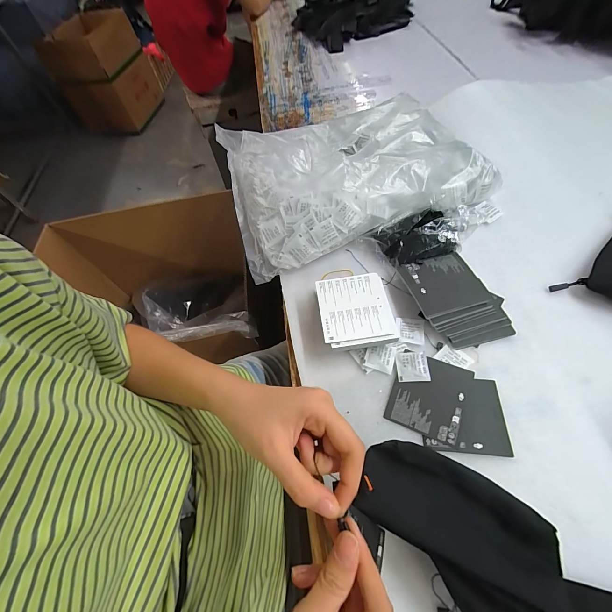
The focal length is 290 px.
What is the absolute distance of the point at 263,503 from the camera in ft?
1.13

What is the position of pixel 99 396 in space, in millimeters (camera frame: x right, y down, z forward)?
(-162, 71, 229)

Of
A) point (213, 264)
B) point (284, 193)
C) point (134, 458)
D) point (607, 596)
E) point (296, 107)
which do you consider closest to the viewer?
point (134, 458)

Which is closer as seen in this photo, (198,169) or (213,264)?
(213,264)

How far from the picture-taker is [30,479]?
0.17 m

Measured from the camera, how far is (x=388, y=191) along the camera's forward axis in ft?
1.57

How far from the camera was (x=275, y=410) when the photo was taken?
212mm

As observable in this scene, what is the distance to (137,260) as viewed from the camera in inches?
42.34

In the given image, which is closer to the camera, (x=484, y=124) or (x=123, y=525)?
(x=123, y=525)

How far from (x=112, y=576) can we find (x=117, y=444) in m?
0.09

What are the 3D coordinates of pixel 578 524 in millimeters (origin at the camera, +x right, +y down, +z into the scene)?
(282, 226, 302)

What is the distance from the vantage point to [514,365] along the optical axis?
389 millimetres

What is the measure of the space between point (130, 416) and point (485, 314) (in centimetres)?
44.0

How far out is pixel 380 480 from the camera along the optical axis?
27.0cm

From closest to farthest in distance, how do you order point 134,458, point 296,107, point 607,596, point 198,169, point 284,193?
1. point 134,458
2. point 607,596
3. point 284,193
4. point 296,107
5. point 198,169

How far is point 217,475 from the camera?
0.961 ft

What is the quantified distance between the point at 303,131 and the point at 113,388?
0.59 meters

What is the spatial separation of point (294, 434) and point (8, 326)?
206 mm

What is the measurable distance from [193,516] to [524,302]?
509 millimetres

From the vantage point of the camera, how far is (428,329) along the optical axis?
42.2 centimetres

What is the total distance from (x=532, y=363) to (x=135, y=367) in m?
0.49

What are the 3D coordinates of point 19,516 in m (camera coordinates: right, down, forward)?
(-0.158, 0.117, 0.161)

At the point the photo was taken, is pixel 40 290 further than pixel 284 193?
No
